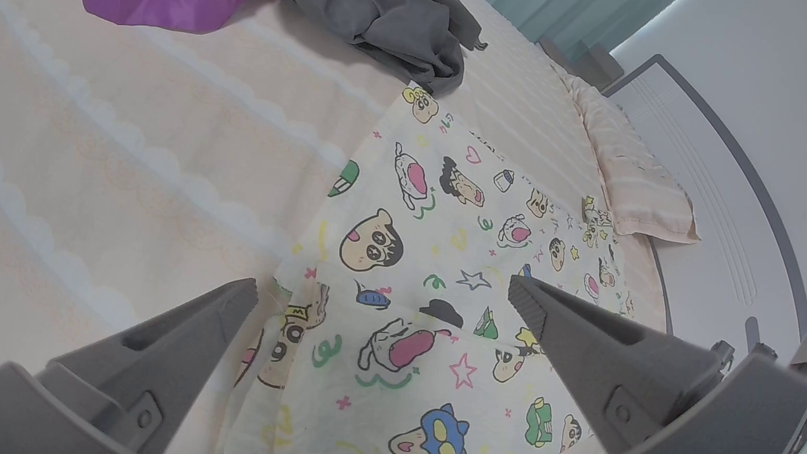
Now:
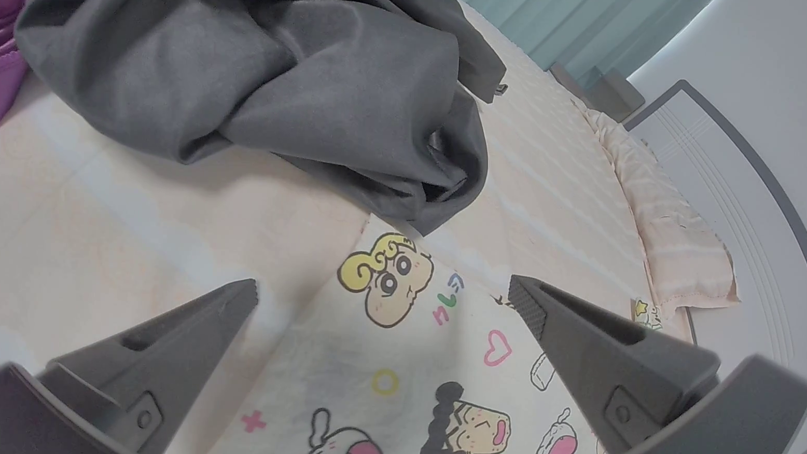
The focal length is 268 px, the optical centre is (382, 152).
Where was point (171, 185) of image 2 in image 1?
[328, 59]
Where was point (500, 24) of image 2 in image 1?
[494, 0]
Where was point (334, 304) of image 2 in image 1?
[398, 110]
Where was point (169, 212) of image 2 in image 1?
[330, 68]
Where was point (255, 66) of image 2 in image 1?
[372, 13]
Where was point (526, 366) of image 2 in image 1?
[491, 173]
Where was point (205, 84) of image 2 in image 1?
[359, 16]
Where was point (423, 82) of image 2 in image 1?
[433, 25]
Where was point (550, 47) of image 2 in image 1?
[539, 22]
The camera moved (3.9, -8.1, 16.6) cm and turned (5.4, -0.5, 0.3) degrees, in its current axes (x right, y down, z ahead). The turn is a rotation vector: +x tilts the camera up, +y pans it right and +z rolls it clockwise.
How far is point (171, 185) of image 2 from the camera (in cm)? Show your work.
In image 1: (328, 59)
Lens distortion: too large to triangulate
Depth by eye ≈ 9.7 cm
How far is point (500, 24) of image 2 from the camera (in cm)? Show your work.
In image 1: (494, 0)
Lens distortion: too large to triangulate
Depth by eye ≈ 115.8 cm
